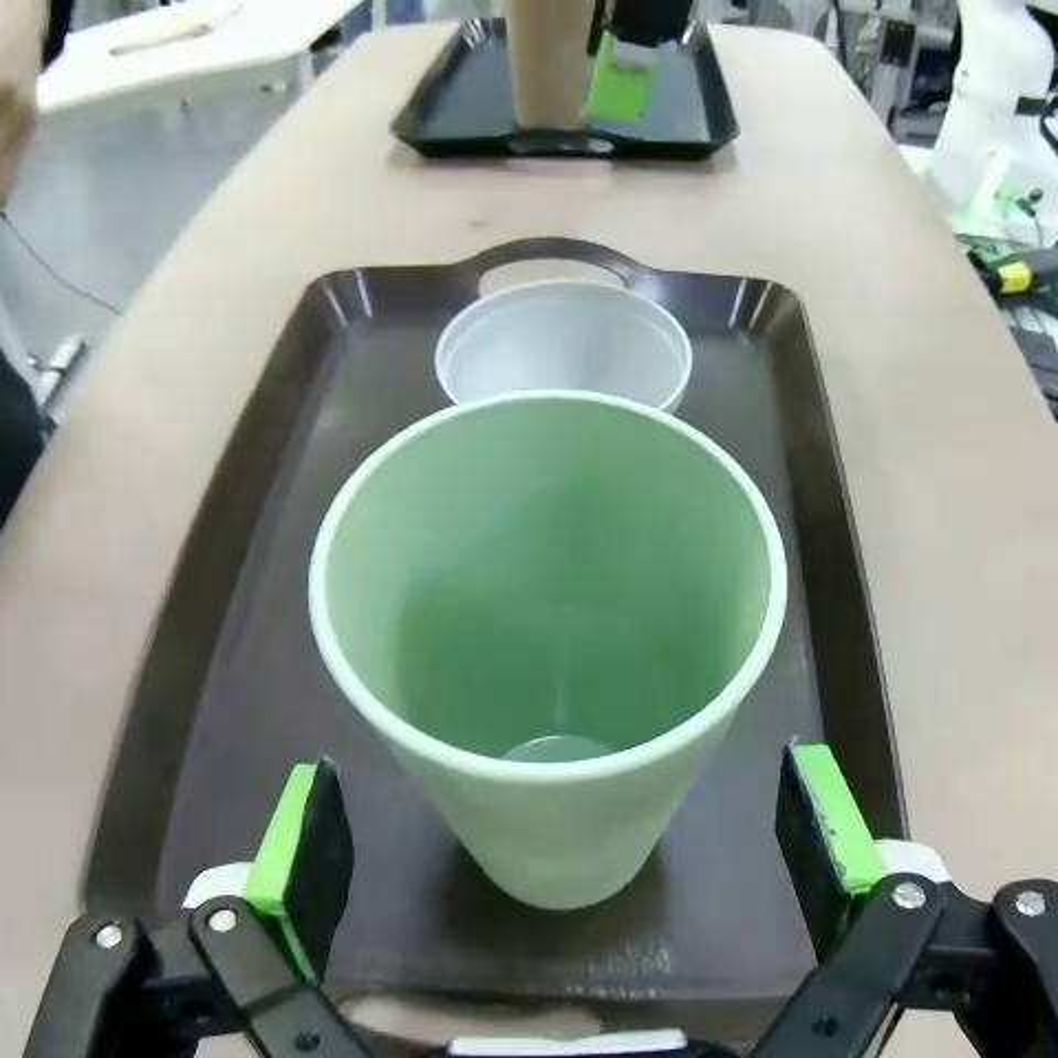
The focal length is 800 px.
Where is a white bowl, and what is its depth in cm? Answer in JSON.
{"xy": [583, 336], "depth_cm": 38.5}
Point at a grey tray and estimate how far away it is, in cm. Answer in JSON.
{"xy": [234, 704], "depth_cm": 29.6}
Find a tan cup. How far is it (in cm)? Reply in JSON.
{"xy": [549, 31], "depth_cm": 52.9}
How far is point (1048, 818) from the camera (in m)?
0.280
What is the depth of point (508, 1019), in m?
0.230
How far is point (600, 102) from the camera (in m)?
0.292
